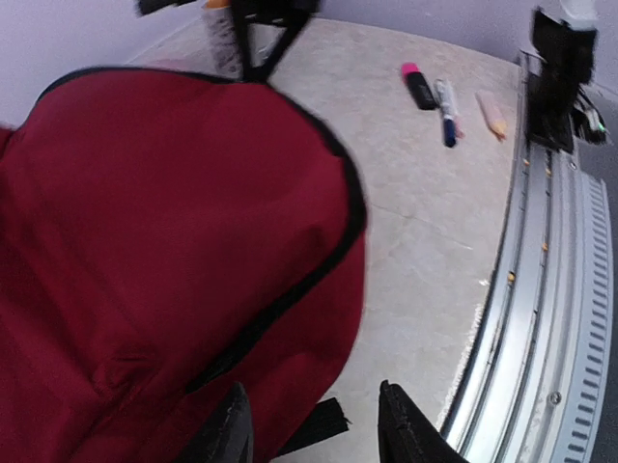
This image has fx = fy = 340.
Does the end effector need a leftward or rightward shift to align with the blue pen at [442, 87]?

right

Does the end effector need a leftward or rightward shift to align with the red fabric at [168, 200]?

left

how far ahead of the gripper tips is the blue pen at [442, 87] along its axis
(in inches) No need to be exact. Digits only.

15

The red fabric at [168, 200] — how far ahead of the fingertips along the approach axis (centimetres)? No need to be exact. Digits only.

9

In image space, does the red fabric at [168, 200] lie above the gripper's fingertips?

yes

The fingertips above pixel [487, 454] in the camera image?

yes

